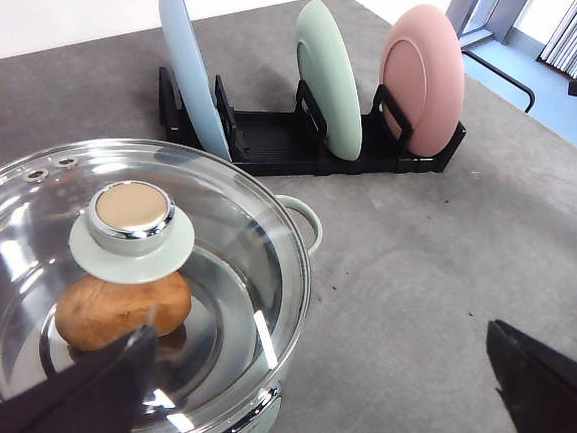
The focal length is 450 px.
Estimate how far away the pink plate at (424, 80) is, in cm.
58.3
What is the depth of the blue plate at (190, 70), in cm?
41.0
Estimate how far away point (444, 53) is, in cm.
54.7
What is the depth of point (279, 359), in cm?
28.7
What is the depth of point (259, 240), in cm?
38.2
